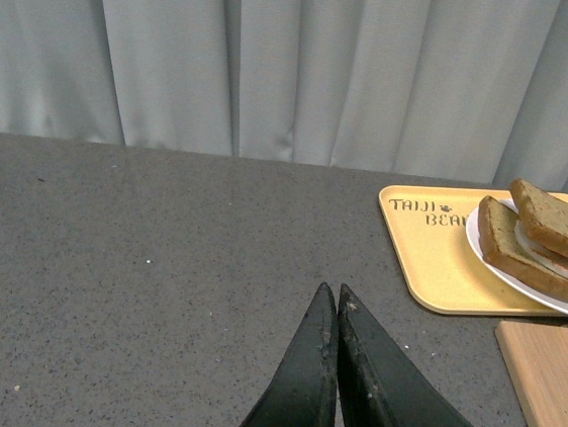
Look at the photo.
Depth of the spot at pixel 83,141 from the viewer in inches?
26.5 in
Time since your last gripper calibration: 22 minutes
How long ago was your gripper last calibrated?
My gripper was last calibrated 22 minutes ago.
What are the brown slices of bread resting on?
A white plate
Estimate how far from the lens the spot at pixel 279,169 is. Use inches.
24.9 in
Judge whether the spot at pixel 131,285 lies more than 27 in away from the camera. Write 1 for yes and 0 for no.
0
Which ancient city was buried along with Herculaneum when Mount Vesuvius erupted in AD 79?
Pompeii
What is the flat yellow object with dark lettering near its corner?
It looks like a tray.
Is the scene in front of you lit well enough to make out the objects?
Yes, the lighting is soft and even, and the objects are easy to make out.
From the camera's viewpoint, is the spot at pixel 107,312 closer in than the plate located at 473,232? Write 1 for yes and 0 for no.
1
